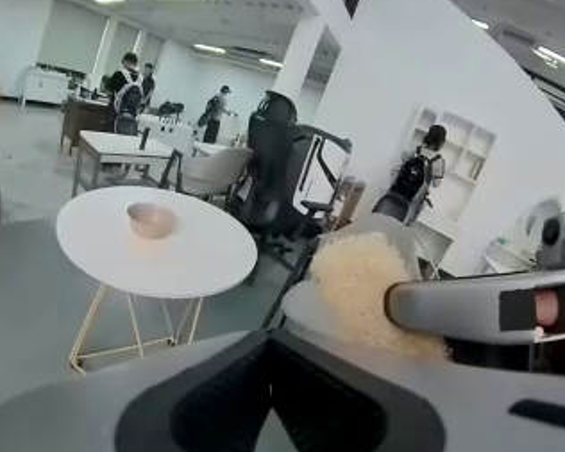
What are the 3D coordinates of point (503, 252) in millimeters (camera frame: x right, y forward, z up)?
(2660, 2816, -383)

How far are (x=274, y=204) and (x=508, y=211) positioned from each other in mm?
3033

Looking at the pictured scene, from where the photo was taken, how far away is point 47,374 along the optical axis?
734mm

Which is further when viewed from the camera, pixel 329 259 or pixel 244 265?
pixel 244 265

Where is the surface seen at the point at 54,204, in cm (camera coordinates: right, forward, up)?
(-204.6, 196.0, 14.4)

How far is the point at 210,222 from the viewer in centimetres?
77.2

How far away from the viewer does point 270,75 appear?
5.088 m

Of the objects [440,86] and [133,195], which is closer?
[133,195]

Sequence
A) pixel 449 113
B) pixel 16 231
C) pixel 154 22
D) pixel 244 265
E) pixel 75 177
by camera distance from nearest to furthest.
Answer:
pixel 244 265 → pixel 16 231 → pixel 75 177 → pixel 449 113 → pixel 154 22

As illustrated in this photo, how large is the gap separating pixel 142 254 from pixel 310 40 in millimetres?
3189

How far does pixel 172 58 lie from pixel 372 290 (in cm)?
682.1

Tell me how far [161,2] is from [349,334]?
20.234ft

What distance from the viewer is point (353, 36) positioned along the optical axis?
10.333 feet

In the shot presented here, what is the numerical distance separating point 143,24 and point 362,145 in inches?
214.23

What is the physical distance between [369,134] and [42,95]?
6.174 meters

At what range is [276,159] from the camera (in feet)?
4.771

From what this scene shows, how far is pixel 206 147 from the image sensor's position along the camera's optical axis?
2807 millimetres

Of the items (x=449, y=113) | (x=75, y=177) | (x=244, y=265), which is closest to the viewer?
(x=244, y=265)

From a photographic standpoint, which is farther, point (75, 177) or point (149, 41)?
point (149, 41)

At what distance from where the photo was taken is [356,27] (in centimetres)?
310.8

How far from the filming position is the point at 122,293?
1.241 m

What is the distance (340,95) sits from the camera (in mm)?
3366

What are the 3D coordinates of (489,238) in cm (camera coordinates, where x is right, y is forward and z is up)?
(251.2, 290.6, -20.6)
